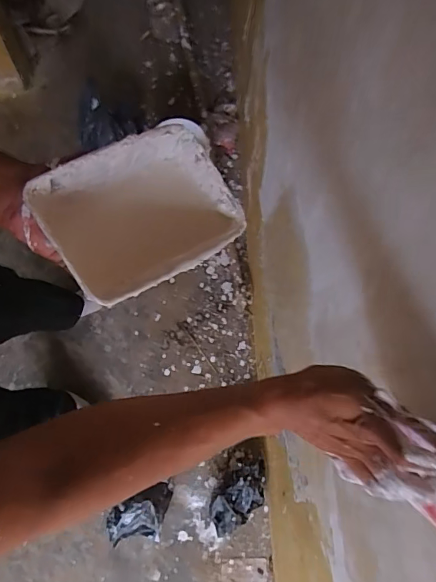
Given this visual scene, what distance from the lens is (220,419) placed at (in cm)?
37.8

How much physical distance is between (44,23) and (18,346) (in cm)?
107.0

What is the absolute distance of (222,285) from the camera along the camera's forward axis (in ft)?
4.447

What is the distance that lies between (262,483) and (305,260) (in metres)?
0.698

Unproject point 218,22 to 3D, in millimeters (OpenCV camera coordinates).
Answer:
(-9, -908, 1503)

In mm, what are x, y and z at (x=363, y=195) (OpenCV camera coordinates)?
(186, -122, 580)

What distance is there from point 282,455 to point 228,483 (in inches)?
9.39

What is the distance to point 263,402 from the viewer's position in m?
0.396

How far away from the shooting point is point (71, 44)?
4.910 feet

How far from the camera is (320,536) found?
29.85 inches

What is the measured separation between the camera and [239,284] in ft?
4.389

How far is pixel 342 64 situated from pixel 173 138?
0.318 meters

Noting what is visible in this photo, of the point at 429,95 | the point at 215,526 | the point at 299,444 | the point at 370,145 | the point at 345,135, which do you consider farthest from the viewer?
the point at 215,526

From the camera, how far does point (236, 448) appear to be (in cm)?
124.6

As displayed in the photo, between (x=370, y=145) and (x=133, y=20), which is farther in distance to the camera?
(x=133, y=20)

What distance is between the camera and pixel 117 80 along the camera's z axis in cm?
147.3

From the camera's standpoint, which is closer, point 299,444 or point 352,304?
point 352,304

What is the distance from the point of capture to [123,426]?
0.360m

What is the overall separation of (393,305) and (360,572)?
38.5 cm

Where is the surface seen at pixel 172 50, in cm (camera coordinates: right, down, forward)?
(-16.3, -80.3, 147.5)

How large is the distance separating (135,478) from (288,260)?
1.981 ft

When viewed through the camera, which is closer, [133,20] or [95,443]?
[95,443]

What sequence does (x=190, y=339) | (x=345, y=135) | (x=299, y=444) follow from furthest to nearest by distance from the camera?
1. (x=190, y=339)
2. (x=299, y=444)
3. (x=345, y=135)
